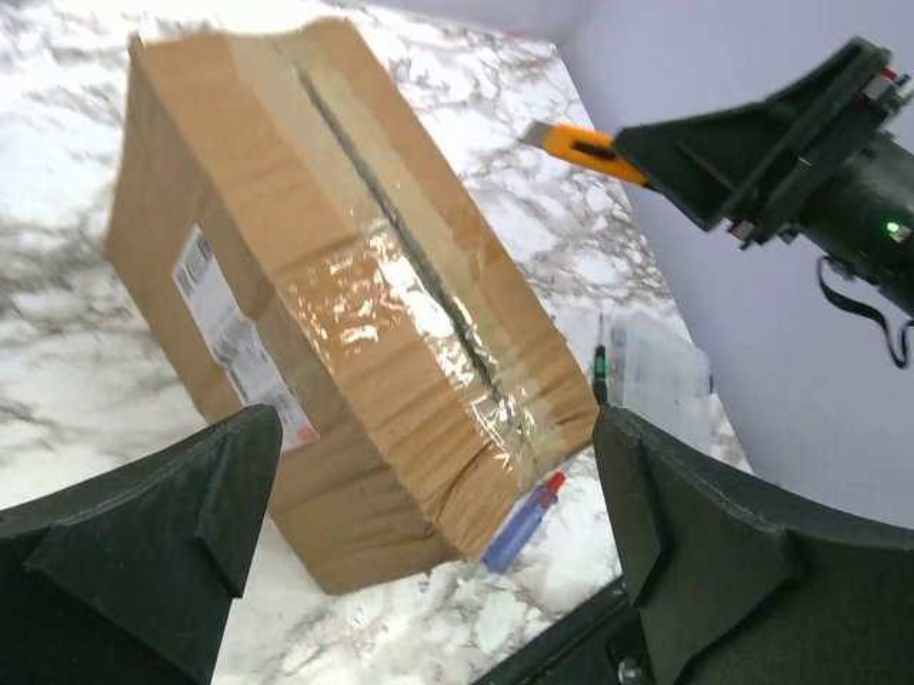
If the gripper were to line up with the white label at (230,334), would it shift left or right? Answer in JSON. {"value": "left"}
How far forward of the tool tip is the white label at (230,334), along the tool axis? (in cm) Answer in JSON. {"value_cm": 12.4}
